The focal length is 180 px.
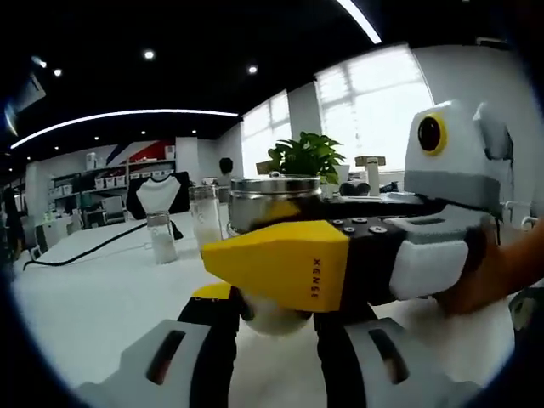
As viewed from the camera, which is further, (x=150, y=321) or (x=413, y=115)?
(x=413, y=115)

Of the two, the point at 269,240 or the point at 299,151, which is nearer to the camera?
the point at 269,240

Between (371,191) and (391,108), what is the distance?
1631mm

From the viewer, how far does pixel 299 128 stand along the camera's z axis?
2841 mm

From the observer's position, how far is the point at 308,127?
8.845ft

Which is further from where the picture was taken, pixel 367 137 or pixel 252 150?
pixel 252 150

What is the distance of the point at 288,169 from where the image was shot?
89.0cm

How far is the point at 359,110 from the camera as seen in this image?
6.664 feet

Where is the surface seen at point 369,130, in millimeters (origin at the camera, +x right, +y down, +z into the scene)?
(1210, -954, 1999)

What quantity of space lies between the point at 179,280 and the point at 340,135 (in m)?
2.620

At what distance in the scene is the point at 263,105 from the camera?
11.524ft

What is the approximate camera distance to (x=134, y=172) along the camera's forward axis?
3.579 meters

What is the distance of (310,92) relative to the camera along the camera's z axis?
99.22 inches

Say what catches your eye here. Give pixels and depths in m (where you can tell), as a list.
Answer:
- black cable (93, 249)
- seasoning bottle (206, 219): 0.292 m
- white table (93, 297)
- potted plant (306, 155): 0.825 m

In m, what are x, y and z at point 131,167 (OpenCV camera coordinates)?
(-3.910, -0.932, 3.520)

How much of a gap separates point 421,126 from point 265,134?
148.74 inches

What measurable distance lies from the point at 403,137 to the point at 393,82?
76.2cm

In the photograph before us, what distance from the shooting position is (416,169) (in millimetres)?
96
